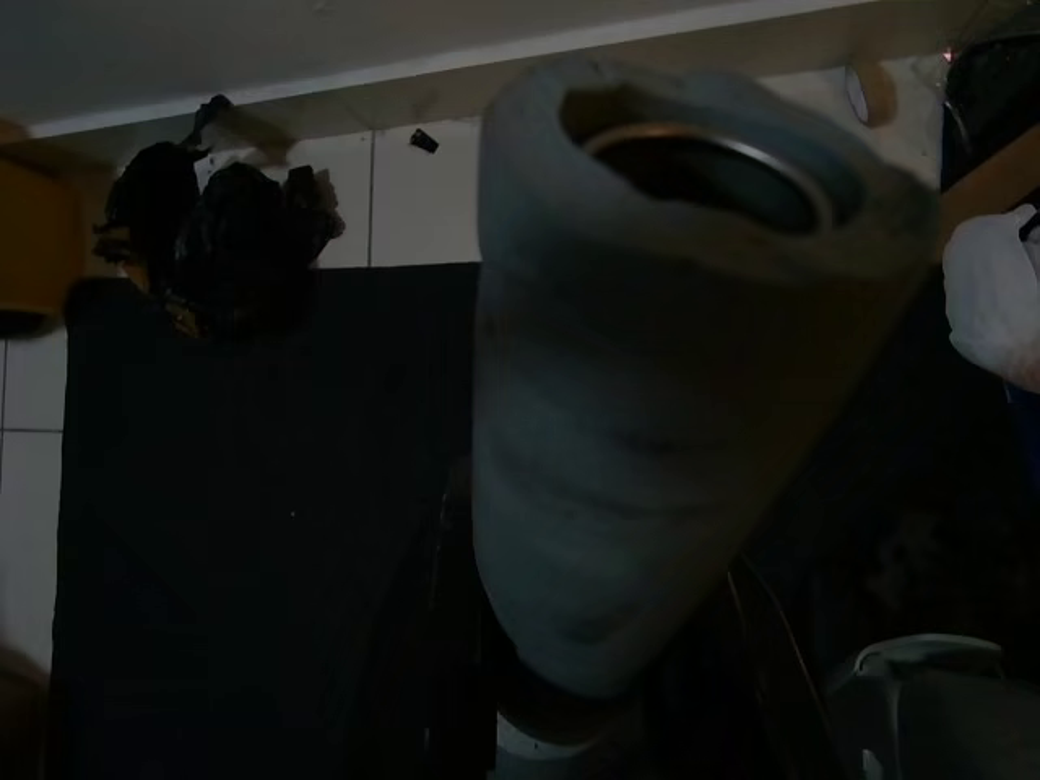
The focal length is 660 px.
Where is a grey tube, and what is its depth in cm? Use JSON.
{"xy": [673, 348], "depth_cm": 4.6}
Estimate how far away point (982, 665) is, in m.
0.282
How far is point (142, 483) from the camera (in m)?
0.856
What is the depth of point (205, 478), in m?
0.828
